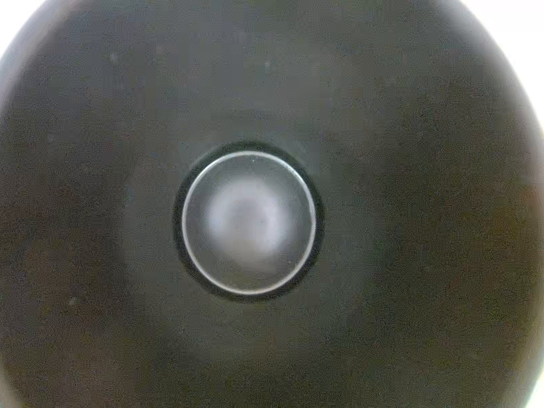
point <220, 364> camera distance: 9.3 centimetres
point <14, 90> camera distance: 4.9 centimetres
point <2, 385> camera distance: 4.4 centimetres
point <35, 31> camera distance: 4.7 centimetres
